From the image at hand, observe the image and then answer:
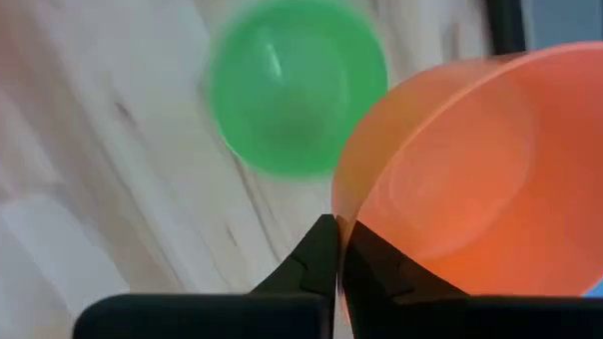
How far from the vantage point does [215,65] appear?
233 millimetres

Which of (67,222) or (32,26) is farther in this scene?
(67,222)

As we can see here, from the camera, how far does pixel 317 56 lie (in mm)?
246

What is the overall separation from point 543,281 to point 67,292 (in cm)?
29.8

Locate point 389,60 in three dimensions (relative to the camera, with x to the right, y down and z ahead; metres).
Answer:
(0.072, -0.089, 0.264)

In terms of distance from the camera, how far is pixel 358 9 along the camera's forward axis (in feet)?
0.82

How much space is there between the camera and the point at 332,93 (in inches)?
9.95

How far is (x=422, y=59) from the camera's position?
0.887 ft

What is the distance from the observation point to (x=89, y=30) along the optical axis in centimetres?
21.2

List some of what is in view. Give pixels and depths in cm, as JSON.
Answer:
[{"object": "orange bowl", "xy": [465, 180], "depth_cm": 13.7}]

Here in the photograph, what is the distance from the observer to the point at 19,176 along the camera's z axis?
21.8 centimetres

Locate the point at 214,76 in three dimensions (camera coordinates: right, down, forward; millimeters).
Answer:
(-62, -67, 233)

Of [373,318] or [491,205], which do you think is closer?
[373,318]

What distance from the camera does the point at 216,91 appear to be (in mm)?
234

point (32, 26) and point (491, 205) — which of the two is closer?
point (491, 205)

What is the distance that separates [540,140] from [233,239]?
0.21 m

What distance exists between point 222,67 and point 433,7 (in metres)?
0.18

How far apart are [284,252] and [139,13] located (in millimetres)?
206
